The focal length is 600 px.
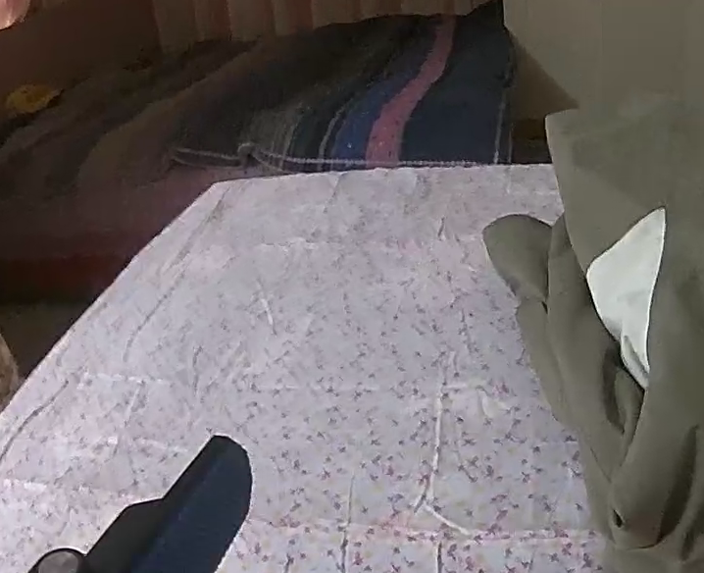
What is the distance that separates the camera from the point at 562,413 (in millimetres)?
326

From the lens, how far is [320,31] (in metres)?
2.98

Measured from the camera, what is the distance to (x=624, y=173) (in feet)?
1.06

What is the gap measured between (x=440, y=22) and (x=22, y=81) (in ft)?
6.93

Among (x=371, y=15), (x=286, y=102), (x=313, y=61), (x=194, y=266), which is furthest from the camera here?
(x=371, y=15)

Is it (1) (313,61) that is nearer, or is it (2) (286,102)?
(2) (286,102)

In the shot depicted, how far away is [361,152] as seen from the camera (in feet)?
4.88

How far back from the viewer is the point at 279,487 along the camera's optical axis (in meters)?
0.33

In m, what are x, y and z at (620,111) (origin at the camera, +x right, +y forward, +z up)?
(0.171, 0.355, 0.116)

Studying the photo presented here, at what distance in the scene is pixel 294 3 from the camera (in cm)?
325.2

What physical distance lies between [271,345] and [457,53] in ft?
6.38

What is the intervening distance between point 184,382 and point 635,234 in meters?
0.32

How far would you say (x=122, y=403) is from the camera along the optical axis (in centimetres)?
42.0

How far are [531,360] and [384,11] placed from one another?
10.564 feet

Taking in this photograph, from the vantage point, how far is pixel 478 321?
42.9 centimetres

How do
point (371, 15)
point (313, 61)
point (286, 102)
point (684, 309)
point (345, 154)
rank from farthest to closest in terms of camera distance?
point (371, 15)
point (313, 61)
point (286, 102)
point (345, 154)
point (684, 309)

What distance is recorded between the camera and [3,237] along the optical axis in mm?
1947

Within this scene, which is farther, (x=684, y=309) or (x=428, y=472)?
(x=428, y=472)

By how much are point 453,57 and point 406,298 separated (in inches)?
71.30

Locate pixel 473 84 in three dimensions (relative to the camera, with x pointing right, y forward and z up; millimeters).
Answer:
(342, 1696, 597)

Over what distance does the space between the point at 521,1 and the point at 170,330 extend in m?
2.50

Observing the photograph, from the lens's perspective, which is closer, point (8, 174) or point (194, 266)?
point (194, 266)

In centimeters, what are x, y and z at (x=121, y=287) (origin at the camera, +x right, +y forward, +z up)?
(-23.3, 57.5, -0.2)
